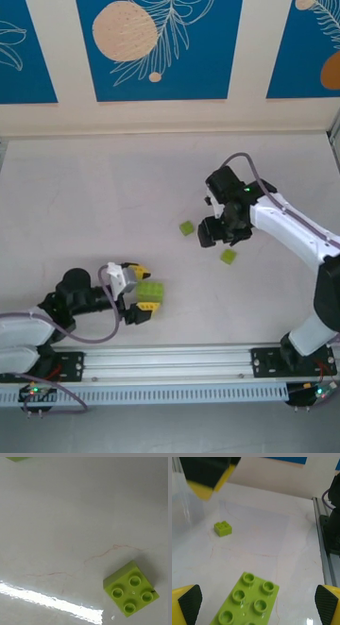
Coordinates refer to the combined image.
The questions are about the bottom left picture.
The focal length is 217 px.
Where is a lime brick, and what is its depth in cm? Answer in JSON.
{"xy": [130, 588], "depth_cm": 17.0}
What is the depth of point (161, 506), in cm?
16.8
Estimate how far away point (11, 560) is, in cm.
19.5
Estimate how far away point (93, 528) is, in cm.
17.9
